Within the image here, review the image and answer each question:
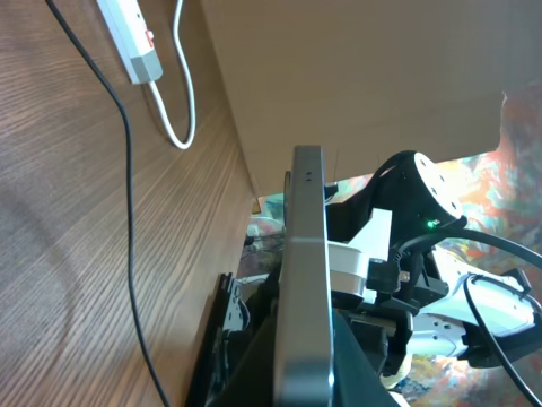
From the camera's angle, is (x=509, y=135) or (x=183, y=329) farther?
(x=509, y=135)

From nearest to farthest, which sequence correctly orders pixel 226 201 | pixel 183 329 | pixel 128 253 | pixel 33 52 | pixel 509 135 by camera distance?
pixel 33 52 < pixel 128 253 < pixel 183 329 < pixel 226 201 < pixel 509 135

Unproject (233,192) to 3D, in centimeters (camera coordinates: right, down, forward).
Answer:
(-7.9, -2.3, 79.6)

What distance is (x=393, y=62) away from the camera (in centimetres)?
80.8

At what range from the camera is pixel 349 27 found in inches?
30.76

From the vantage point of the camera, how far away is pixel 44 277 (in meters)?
0.280

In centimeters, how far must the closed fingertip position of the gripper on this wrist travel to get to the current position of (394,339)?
15.8

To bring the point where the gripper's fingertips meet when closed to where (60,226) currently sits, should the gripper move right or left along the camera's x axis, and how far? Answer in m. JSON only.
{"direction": "left", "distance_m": 0.173}

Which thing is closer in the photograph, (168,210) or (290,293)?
(290,293)

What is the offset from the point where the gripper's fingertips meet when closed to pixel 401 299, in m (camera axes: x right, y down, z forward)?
(0.101, 0.046, 0.201)

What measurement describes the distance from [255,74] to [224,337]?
1.913 ft

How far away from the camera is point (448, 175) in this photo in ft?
8.266

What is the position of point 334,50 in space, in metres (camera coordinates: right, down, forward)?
(0.143, -0.341, 0.806)

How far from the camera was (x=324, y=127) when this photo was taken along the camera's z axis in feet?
2.926

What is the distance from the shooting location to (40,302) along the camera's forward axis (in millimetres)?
272

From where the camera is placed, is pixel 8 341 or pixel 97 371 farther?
pixel 97 371

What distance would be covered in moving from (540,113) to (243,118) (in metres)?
2.391

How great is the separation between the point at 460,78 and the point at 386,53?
0.186 m

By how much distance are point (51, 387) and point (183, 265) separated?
0.241m

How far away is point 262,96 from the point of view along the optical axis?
0.869 meters

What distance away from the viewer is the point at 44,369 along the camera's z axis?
26.7 cm

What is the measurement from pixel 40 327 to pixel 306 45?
2.405ft

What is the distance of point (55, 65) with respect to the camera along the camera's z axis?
32.9 cm

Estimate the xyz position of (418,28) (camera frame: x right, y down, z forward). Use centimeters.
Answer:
(32.2, -38.1, 76.9)

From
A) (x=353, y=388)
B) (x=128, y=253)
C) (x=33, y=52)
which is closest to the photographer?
(x=353, y=388)

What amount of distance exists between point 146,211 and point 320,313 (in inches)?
15.64

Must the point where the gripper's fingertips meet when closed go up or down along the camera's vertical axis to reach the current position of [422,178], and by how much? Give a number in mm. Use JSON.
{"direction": "up", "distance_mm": 51}
